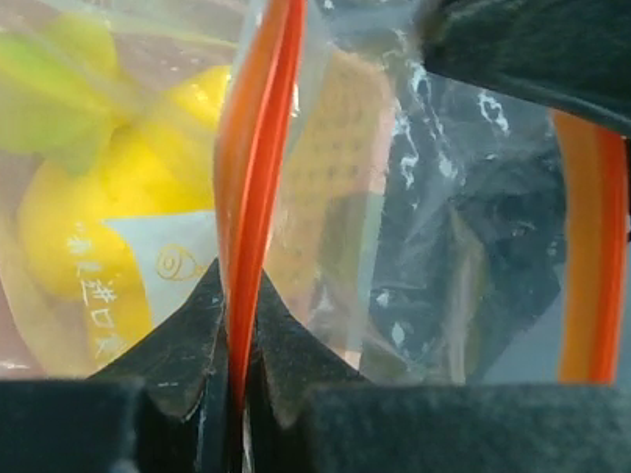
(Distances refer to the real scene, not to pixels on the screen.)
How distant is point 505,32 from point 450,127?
38.5 centimetres

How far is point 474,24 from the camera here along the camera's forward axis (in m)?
0.103

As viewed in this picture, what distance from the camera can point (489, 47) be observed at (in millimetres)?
105

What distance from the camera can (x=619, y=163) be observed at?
0.124 m

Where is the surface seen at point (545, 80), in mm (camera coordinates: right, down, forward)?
(40, -27, 109)

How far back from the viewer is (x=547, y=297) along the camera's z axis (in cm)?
55.5

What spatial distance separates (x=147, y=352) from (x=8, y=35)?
6.28 inches

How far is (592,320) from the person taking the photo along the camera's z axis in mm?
131

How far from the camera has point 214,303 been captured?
11.1 cm

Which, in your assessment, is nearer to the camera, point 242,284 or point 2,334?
point 242,284

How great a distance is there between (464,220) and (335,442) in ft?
1.538

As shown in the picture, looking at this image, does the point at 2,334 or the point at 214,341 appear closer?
the point at 214,341

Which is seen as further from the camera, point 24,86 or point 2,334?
point 2,334

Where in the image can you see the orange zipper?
(261, 50)

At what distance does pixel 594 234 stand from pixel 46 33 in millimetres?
177

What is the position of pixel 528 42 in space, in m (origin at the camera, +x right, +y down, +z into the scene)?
(0.035, -0.032, 0.104)

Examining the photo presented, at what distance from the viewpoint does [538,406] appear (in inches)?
1.36

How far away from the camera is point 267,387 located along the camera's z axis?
0.247 feet
